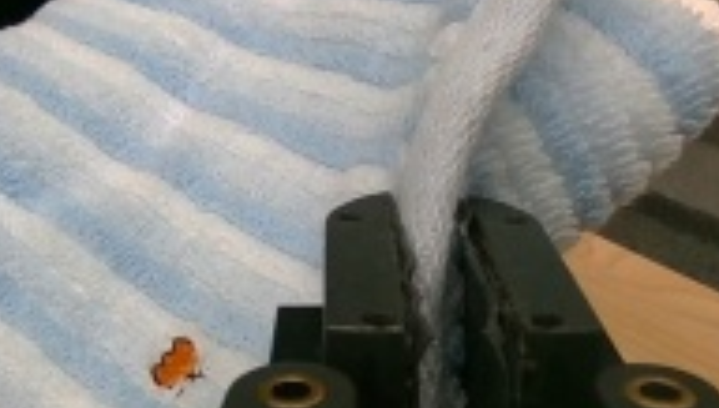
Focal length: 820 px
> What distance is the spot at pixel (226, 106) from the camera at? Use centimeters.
approx. 16.2 centimeters
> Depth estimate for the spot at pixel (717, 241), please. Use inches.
approx. 52.1 inches
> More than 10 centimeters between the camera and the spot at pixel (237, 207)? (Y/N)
Y
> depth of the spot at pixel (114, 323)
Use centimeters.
approx. 11.9 centimeters
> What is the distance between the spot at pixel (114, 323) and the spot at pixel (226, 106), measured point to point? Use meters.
approx. 0.057 meters
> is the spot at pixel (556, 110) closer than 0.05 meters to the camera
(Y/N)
N
